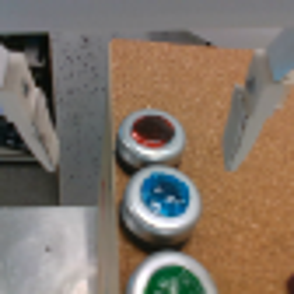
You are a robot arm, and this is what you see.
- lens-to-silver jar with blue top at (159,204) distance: 30.5 cm
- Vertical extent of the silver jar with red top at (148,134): 4.4 cm
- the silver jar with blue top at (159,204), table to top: 4.2 cm
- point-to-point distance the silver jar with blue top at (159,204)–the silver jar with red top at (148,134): 7.7 cm
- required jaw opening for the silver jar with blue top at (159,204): 6.2 cm
